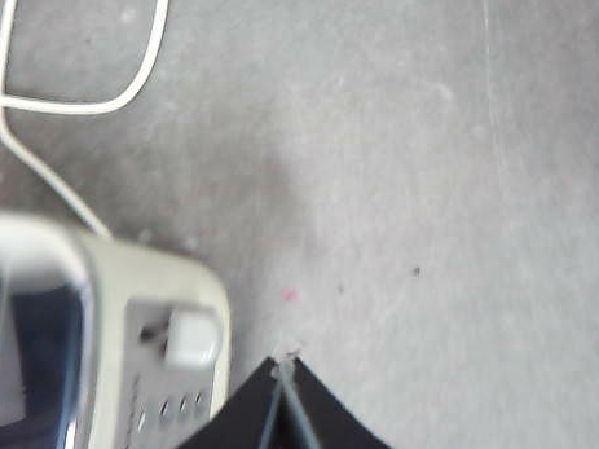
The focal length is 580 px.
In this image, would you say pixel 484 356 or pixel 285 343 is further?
pixel 285 343

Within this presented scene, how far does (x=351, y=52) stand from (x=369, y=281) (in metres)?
0.166

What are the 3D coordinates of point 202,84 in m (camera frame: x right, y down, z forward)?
(-0.075, -0.108, 0.457)

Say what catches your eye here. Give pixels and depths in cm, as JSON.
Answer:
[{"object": "toaster", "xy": [48, 350], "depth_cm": 24.7}, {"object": "pale knob", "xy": [188, 337], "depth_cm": 29.7}]

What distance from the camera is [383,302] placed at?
39.2 cm

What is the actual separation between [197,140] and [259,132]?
0.050 meters

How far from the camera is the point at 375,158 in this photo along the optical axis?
1.346 feet

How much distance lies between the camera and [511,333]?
0.368 m

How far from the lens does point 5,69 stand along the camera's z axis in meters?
0.510

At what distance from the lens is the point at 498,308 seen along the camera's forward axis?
1.223 ft

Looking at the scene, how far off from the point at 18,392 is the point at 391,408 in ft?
0.754

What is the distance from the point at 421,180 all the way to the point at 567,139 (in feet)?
0.307

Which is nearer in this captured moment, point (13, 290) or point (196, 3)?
point (13, 290)

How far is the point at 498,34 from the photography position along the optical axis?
0.403 metres

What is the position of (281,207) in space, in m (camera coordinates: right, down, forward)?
(-0.013, -0.012, 0.423)

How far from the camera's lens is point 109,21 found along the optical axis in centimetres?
49.0

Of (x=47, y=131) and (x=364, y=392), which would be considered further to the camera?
(x=47, y=131)

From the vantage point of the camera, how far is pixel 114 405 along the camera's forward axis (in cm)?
26.2
